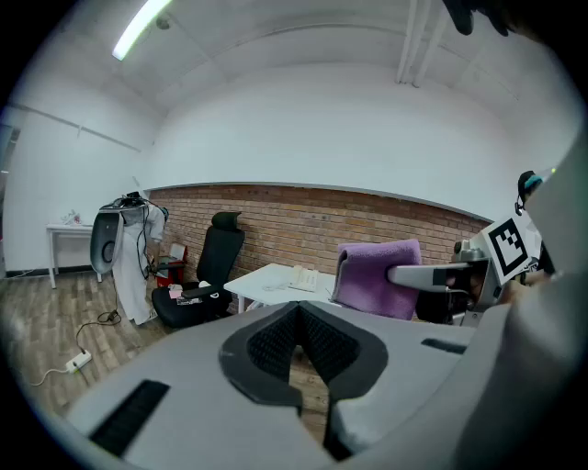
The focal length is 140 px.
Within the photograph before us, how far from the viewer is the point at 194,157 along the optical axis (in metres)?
1.330

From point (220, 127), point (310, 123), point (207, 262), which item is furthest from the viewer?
point (220, 127)

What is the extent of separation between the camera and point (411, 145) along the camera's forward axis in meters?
0.801

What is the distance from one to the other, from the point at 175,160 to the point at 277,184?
5.466 ft

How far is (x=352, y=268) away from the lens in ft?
0.586

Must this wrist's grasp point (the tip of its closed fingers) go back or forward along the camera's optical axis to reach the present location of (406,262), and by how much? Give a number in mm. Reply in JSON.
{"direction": "forward", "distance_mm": 47}

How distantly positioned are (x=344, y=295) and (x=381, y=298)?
5.6 centimetres

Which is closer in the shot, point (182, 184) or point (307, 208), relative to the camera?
point (307, 208)

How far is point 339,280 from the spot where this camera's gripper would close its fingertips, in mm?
100

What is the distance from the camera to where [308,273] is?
2.813 ft

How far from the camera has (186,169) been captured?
1355mm

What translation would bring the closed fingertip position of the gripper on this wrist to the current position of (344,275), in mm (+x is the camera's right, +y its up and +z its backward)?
(61, -6, -76)

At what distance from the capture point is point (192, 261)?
4.806 ft

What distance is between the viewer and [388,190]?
2.851ft

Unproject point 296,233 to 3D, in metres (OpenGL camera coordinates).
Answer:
(0.009, 0.004, -1.166)

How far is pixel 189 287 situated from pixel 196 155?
1.475 metres

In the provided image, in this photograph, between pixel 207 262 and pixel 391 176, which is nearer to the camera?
pixel 391 176

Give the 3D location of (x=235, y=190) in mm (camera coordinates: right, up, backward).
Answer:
(-610, 448, -1325)

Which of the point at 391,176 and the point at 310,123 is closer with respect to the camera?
the point at 391,176

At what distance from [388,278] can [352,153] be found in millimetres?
1058

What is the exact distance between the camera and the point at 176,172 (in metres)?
1.411

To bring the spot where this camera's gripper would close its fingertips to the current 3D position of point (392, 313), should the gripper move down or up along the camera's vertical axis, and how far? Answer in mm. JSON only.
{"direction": "down", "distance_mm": 60}

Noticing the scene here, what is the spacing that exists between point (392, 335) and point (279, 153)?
4.134ft

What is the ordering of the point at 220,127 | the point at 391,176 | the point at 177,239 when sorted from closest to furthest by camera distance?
the point at 391,176
the point at 220,127
the point at 177,239

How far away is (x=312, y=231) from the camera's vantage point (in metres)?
1.133

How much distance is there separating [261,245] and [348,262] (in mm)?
1130

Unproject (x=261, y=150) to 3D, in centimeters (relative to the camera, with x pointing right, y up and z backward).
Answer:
(-30.1, 75.0, -110.7)
